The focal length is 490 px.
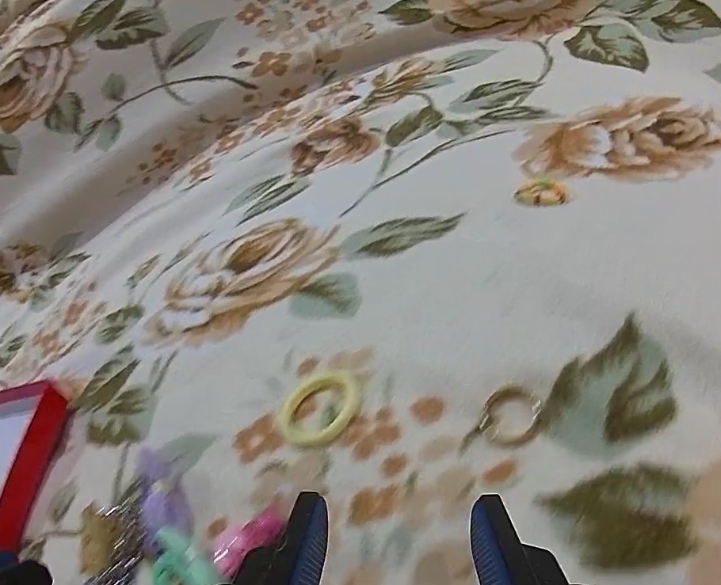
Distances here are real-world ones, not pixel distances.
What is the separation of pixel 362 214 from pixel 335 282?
6.2cm

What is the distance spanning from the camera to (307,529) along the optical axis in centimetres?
9.6

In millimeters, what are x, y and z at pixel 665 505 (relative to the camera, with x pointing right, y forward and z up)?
(93, 116, -61)

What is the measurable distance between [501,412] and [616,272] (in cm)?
8.4

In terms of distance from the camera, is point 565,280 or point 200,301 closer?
point 565,280

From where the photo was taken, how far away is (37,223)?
485mm

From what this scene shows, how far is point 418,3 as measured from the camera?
1.419 feet

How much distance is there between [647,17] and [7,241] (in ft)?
2.40

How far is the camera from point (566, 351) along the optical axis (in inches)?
6.92

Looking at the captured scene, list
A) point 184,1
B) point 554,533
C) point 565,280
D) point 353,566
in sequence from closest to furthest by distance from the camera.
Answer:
1. point 554,533
2. point 353,566
3. point 565,280
4. point 184,1

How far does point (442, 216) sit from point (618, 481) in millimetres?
180

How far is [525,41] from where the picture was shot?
41.6 cm

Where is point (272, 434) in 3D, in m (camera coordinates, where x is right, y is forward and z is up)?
(-0.040, 0.211, -0.063)

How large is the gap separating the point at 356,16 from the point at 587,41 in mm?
225

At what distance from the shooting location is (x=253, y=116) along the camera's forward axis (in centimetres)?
48.7

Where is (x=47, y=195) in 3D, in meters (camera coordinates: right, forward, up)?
(-0.361, 0.478, 0.128)

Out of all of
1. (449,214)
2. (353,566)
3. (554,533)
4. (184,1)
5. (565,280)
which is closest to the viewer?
(554,533)

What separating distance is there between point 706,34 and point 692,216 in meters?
0.28

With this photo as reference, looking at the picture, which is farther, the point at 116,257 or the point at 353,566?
the point at 116,257

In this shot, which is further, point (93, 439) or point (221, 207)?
point (221, 207)

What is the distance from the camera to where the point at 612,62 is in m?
0.36

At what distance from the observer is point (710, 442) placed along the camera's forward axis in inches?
4.85

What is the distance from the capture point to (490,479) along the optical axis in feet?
0.50
